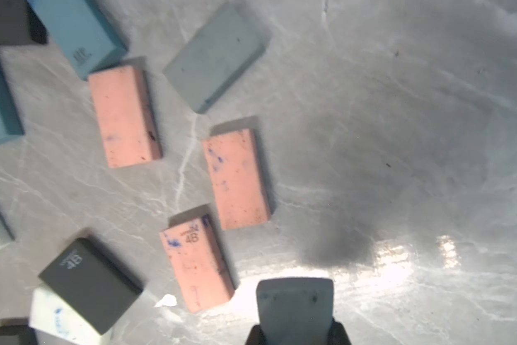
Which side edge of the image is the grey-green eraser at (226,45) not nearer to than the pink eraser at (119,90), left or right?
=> left
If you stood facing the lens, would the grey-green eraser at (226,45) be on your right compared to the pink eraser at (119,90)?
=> no
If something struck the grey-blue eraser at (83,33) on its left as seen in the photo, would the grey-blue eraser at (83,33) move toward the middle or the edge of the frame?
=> the middle
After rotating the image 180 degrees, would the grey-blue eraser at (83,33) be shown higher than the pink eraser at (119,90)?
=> no
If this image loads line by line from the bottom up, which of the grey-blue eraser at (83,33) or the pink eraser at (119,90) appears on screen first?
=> the pink eraser
